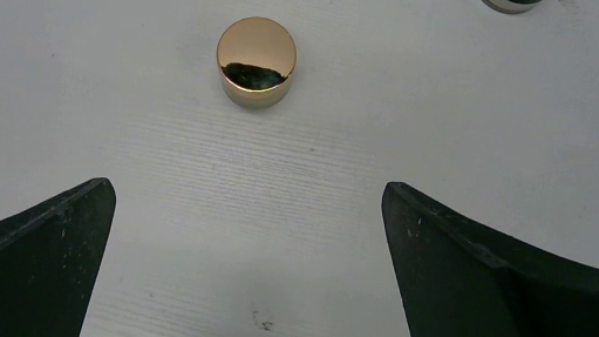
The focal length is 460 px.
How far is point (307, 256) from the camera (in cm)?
32.8
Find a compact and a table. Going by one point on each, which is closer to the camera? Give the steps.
Compact: at (256, 61), depth: about 30.9 cm
Table: at (363, 142), depth: about 34.6 cm
Comparison: 30.9 < 34.6
Closer: compact
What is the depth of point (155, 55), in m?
0.36
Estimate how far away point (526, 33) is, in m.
0.37
